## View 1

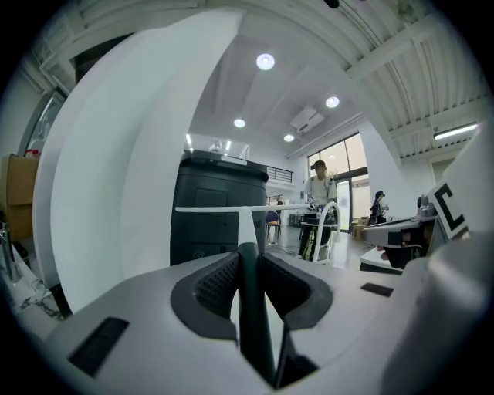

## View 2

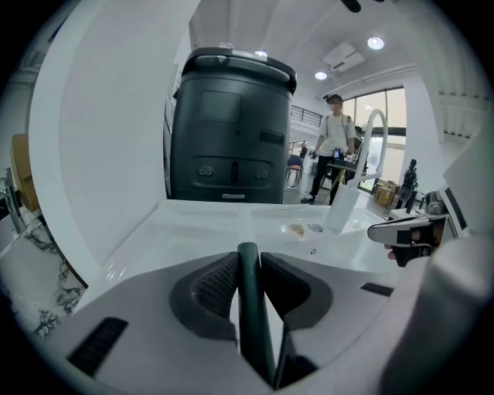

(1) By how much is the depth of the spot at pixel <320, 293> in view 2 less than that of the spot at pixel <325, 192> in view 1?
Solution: 1.61m.
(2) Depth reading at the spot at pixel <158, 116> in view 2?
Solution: 0.19m.
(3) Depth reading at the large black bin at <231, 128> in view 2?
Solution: 0.39m.
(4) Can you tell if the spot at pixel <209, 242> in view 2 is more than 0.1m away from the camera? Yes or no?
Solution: Yes.
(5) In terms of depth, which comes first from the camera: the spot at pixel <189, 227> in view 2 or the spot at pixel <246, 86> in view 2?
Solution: The spot at pixel <189, 227> in view 2.
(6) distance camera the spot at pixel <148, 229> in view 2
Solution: 0.17m.
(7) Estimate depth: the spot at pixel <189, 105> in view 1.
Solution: 0.29m.
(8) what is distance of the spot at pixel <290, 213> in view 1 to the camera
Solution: 6.05m.
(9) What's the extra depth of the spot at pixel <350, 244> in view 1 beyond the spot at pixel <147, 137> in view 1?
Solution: 2.30m.
